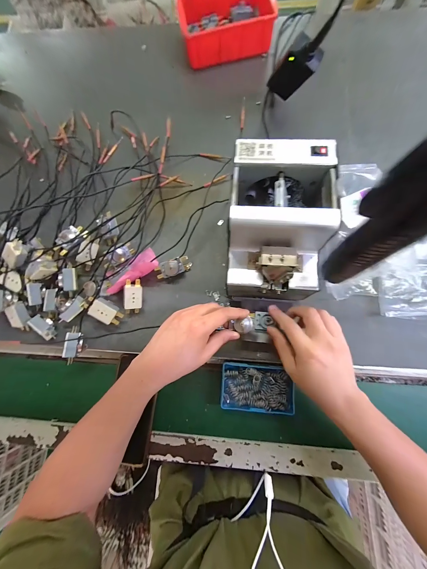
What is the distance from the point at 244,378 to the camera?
1.169 feet

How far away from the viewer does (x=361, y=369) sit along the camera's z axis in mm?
359

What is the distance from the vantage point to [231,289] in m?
0.336

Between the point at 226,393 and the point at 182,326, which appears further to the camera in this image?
the point at 226,393

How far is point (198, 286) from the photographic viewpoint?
1.301 feet

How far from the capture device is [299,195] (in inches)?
12.60

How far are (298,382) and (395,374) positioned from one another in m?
0.198

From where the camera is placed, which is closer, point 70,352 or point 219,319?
point 219,319

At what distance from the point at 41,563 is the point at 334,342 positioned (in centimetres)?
36.8

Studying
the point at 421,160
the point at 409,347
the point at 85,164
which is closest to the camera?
the point at 421,160

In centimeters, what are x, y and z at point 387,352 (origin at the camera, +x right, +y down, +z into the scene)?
(26.9, 10.5, 33.2)

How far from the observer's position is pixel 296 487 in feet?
1.117

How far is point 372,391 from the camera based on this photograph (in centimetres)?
43.5

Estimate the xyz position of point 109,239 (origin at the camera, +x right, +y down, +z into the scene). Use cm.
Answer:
(-19.9, -8.7, 41.2)

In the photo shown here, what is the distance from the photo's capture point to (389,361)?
0.329 meters

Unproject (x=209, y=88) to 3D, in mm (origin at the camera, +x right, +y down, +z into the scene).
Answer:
(-9, -485, 532)

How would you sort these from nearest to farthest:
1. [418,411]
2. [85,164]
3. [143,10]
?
[418,411]
[85,164]
[143,10]

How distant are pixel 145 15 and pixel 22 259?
1429mm

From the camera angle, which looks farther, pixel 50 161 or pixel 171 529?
pixel 50 161

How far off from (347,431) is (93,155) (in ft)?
2.151

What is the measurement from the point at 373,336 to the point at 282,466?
0.816 feet

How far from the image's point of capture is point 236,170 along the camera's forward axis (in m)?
0.271

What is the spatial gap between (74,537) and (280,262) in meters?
0.372
